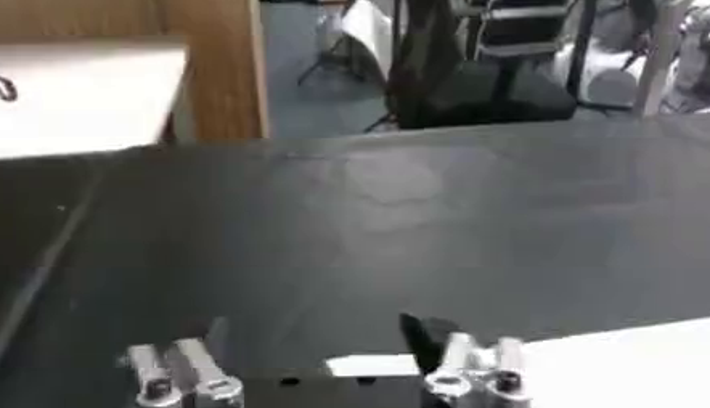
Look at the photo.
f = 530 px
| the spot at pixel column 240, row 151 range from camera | 0.519 m |
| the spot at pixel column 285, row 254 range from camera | 0.373 m |
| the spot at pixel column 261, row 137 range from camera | 1.025 m |
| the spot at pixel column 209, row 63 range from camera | 1.042 m |
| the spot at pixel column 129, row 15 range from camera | 1.204 m |
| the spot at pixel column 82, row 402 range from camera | 0.254 m |
